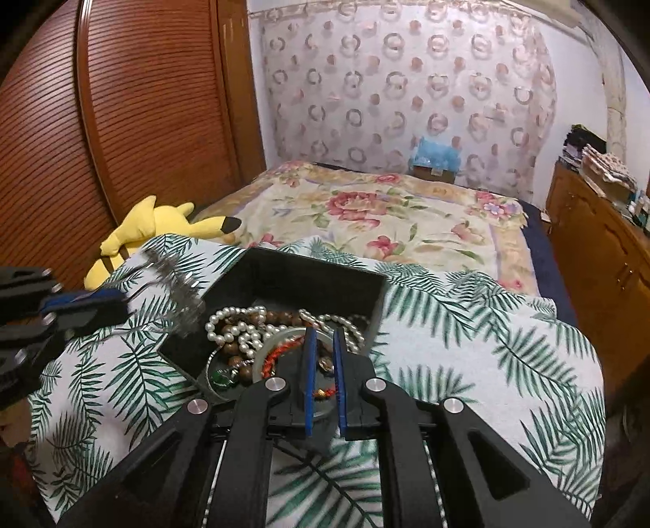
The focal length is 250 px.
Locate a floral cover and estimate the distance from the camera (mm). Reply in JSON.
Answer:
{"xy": [366, 219], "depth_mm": 918}

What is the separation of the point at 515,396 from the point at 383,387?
0.17 m

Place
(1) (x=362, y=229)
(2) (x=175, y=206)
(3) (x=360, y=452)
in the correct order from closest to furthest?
(3) (x=360, y=452) < (1) (x=362, y=229) < (2) (x=175, y=206)

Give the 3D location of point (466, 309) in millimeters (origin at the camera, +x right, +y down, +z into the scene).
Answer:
(141, 35, 217)

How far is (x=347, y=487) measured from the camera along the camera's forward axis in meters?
0.12

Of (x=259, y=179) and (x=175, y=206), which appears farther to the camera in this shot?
(x=259, y=179)

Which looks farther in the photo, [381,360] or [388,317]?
[388,317]

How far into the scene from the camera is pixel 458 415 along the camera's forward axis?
0.06 m

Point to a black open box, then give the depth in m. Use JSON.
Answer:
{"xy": [284, 272], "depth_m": 0.219}

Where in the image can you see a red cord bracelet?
(278, 351)

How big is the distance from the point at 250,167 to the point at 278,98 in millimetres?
1006

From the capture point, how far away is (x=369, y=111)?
5.178ft

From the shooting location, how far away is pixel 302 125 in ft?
6.09

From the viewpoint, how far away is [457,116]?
1.34m

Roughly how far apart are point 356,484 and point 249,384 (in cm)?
11.1

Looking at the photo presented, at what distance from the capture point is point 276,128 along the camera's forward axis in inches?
77.16

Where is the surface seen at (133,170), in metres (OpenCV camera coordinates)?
(-0.729, -0.399, 0.690)

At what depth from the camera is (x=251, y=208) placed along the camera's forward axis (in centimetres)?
97.7

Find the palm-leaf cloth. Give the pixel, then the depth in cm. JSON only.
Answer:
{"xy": [467, 345], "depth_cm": 18.8}

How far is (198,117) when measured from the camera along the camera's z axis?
88.9 centimetres

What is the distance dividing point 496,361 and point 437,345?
0.06 metres
